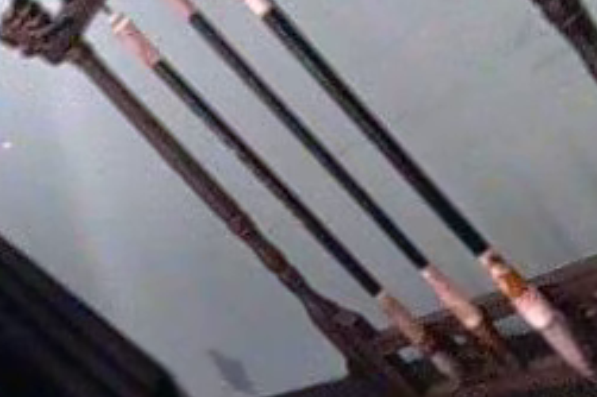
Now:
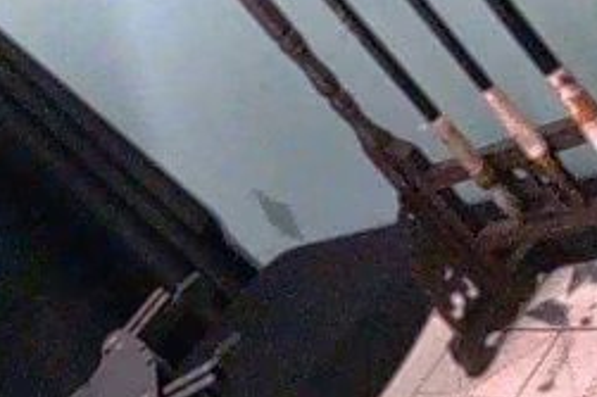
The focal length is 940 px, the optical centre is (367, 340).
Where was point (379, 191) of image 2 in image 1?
[328, 353]
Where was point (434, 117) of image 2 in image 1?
[376, 291]
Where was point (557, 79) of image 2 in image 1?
[487, 259]
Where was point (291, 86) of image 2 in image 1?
[241, 252]
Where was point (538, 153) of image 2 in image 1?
[474, 323]
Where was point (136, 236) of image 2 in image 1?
[91, 396]
